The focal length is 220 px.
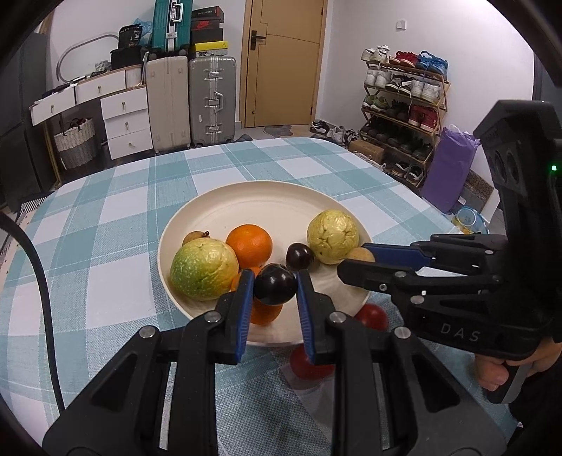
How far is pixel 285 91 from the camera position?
2.32m

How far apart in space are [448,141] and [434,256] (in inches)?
57.02

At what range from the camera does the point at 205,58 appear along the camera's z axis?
47.95 inches

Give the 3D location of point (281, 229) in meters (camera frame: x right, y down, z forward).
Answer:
(0.006, 0.009, 0.233)

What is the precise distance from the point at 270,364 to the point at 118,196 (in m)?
0.31

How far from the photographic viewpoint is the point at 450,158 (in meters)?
1.03

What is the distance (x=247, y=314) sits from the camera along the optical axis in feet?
0.30

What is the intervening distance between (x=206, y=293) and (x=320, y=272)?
0.341ft

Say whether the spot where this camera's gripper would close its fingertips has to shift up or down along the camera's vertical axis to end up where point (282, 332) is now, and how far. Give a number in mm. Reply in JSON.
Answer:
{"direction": "down", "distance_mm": 47}

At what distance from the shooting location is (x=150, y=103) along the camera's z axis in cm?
122.6

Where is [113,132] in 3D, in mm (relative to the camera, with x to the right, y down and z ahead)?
(-1219, -669, 1195)

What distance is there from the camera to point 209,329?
71 mm

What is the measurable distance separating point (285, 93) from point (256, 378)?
2790 millimetres

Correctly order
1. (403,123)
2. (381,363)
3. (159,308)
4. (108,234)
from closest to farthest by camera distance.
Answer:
(381,363) < (159,308) < (108,234) < (403,123)

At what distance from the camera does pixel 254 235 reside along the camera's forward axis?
0.18 metres

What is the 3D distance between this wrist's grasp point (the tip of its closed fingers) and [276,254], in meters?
0.07

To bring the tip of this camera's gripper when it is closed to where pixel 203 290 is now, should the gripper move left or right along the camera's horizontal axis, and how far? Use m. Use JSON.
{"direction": "left", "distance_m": 0.048}

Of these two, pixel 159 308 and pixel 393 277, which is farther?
pixel 159 308

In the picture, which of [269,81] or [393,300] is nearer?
[393,300]

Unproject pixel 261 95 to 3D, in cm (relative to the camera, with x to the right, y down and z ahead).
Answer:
(-16.0, -145.9, 221.6)

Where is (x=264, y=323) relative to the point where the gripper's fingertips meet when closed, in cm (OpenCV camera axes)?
(-0.7, 3.8, 1.0)

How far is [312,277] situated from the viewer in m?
0.19

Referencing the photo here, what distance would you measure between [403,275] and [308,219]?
150 mm

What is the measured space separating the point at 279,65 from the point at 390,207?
2.53 metres

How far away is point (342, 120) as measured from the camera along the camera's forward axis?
241.0 centimetres

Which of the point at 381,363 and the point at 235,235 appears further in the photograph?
the point at 235,235

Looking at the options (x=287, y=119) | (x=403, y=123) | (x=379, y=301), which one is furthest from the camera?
(x=287, y=119)
